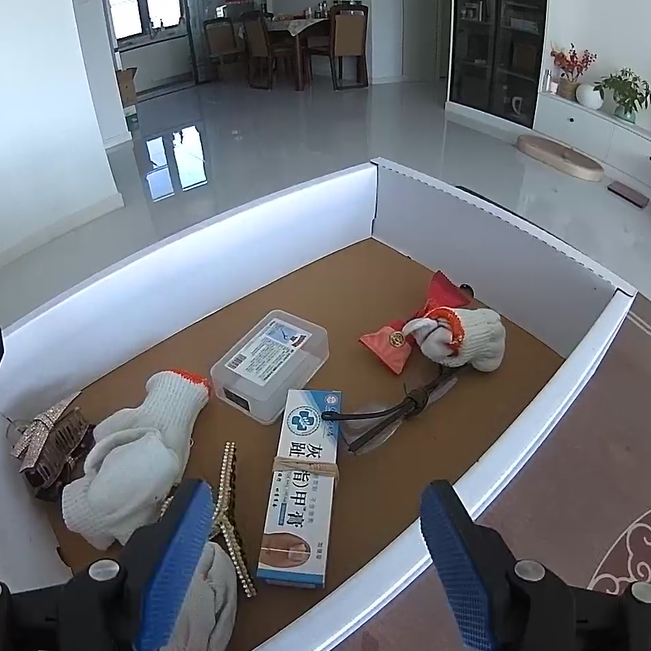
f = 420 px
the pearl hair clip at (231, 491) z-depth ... 26.7 centimetres
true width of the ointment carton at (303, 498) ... 4.0 centimetres
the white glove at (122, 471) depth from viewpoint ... 23.2 centimetres
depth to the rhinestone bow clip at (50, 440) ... 26.7 centimetres
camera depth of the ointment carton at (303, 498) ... 25.3 centimetres
